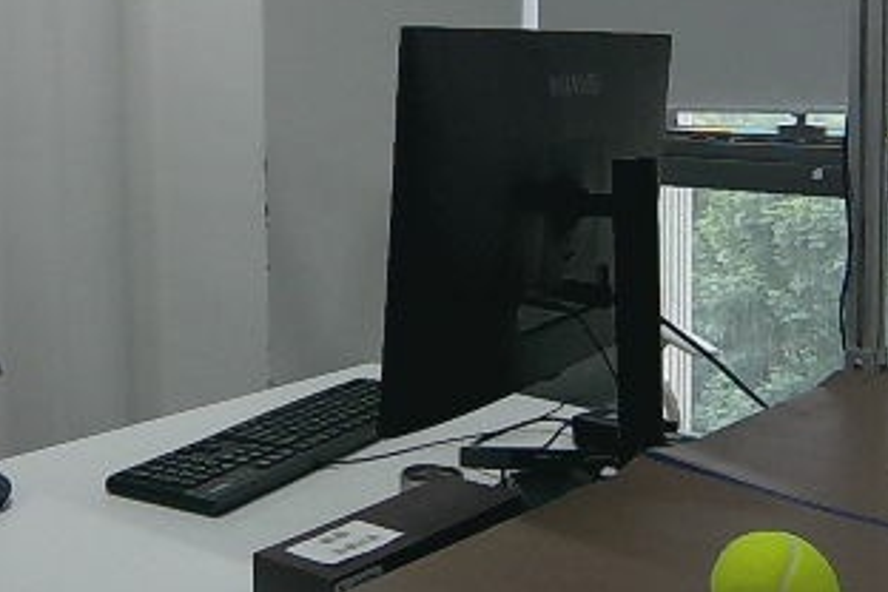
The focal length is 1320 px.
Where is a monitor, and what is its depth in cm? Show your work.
Pixel: (525, 129)
Edges: (521, 389), (537, 31)
Size in the image = sqrt((537 - 521)^2 + (389 - 31)^2) = 358 px
True size: about 31.4 cm
Depth = focal length * true size / size in the image = 1320 * 31.4 / 358 = 115.8 cm
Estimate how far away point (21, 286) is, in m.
2.61
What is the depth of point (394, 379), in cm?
100.7
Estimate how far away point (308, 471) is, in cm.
133.5
